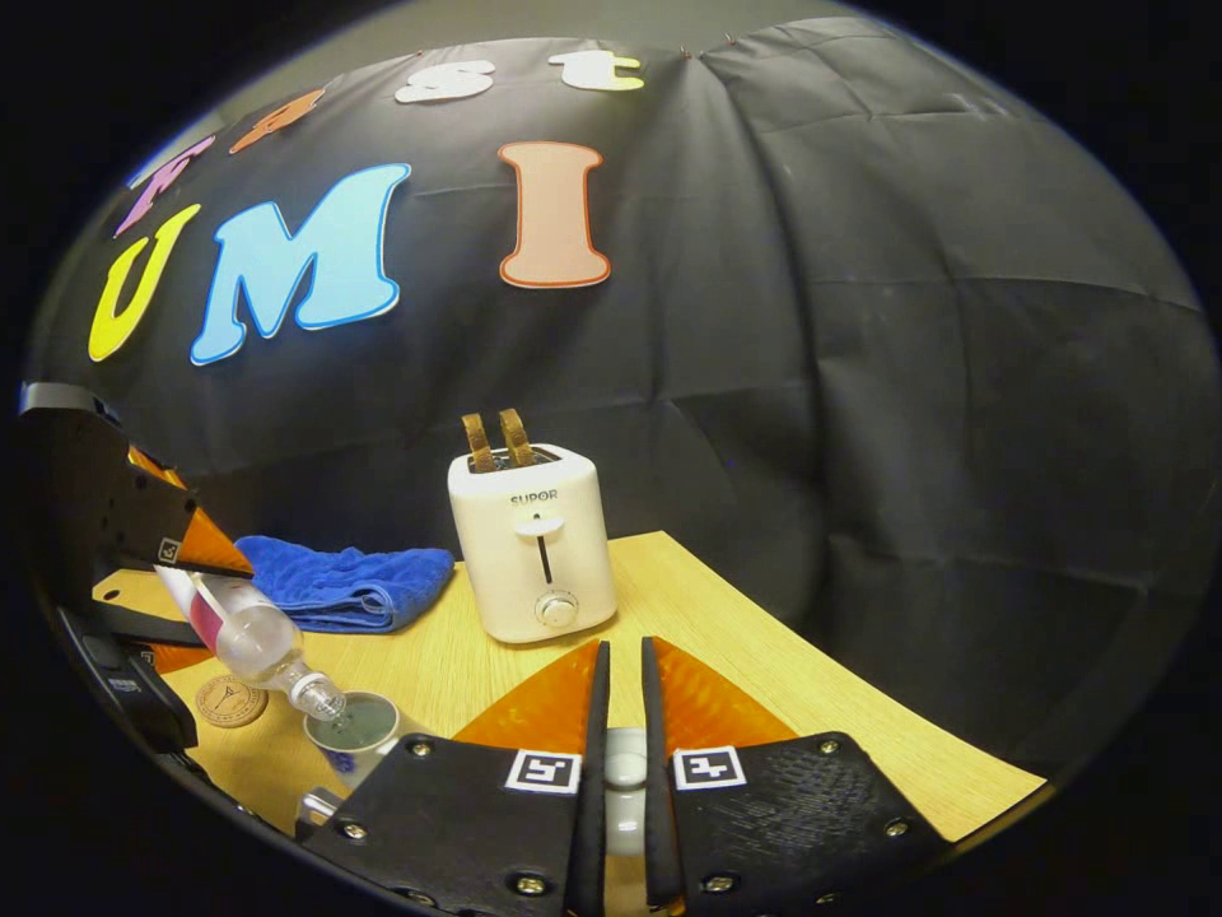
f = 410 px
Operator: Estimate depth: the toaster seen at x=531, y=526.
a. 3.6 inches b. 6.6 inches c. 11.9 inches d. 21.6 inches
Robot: c. 11.9 inches
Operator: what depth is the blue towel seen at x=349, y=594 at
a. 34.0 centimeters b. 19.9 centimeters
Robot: a. 34.0 centimeters
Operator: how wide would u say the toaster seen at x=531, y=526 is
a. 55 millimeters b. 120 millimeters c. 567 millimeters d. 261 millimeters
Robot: b. 120 millimeters
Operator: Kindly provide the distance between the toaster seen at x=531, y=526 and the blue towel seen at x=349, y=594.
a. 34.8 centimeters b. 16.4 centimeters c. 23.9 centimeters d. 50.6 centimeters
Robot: c. 23.9 centimeters
